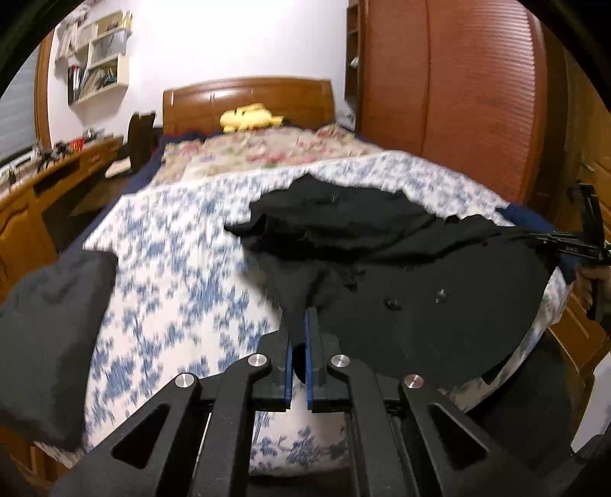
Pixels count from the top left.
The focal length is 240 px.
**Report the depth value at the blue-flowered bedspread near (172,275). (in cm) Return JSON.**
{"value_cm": 37.8}

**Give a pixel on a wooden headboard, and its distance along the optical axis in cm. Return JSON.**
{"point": [248, 99], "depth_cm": 157.3}

